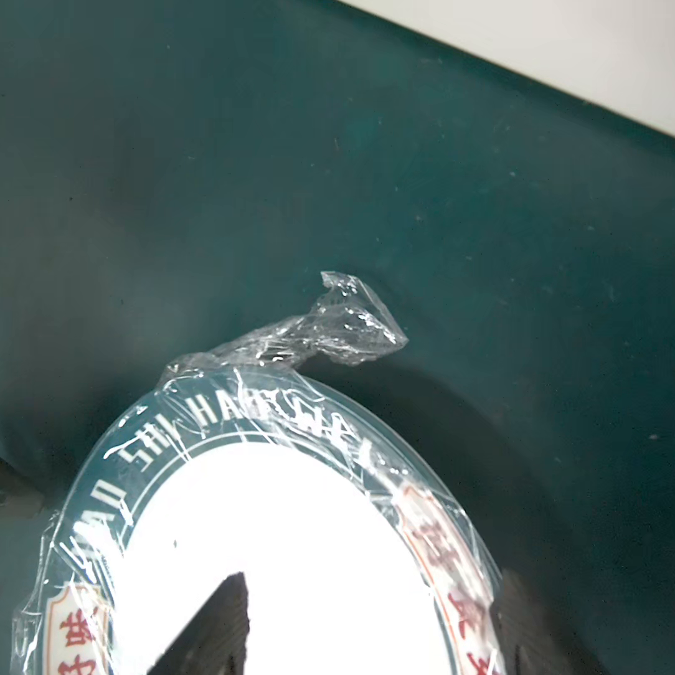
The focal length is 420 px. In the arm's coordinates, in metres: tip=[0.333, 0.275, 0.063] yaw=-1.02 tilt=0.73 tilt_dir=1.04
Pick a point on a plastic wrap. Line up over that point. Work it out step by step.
Plastic wrap: pixel (247, 474)
Spot straight below the gripper: (413, 571)
Offset right in the picture ~ -0.065 m
Offset up in the picture ~ 0.024 m
Picture right, in the arm's axes = (cos(yaw), sin(yaw)) = (cos(-1.02), sin(-1.02)) = (0.523, -0.852)
Picture up, in the arm's axes = (-sin(yaw), cos(yaw)) = (0.852, 0.523)
Move = offset right * picture right + offset up * picture up = -0.065 * (0.523, -0.852) + 0.024 * (0.852, 0.523) = (-0.014, 0.068) m
Goal = tip + move = (0.333, 0.275) + (-0.014, 0.068) = (0.319, 0.343) m
Length of the move = sqrt((-0.014)**2 + 0.068**2) = 0.069 m
Already lined up (within 0.02 m)? 0.069 >= 0.02, so no
